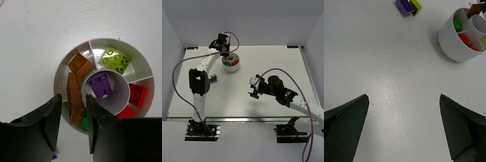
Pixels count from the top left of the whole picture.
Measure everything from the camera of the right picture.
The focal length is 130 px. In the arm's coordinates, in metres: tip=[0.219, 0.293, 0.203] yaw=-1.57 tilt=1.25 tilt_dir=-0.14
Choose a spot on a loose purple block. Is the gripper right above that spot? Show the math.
Loose purple block: pixel (405, 5)
Where the gripper would land: (376, 113)
Gap right in the picture ~ 0.053 m
Gap up in the picture ~ 0.324 m
Picture right, in the arm's axes = (cos(yaw), sin(yaw)) = (cos(-1.57), sin(-1.57)) = (0.001, -1.000)
Picture up, in the arm's axes = (-sin(yaw), cos(yaw)) = (1.000, 0.001)
Move = gap right * picture right + gap up * picture up = 0.053 * (0.001, -1.000) + 0.324 * (1.000, 0.001) = (0.324, -0.053) m
Goal = tip + move = (0.219, 0.293) + (0.324, -0.053) = (0.543, 0.240) m
Distance to move = sqrt(0.324**2 + (-0.053)**2) = 0.328 m
Lined up (within 0.02 m)? 0.328 >= 0.02, so no
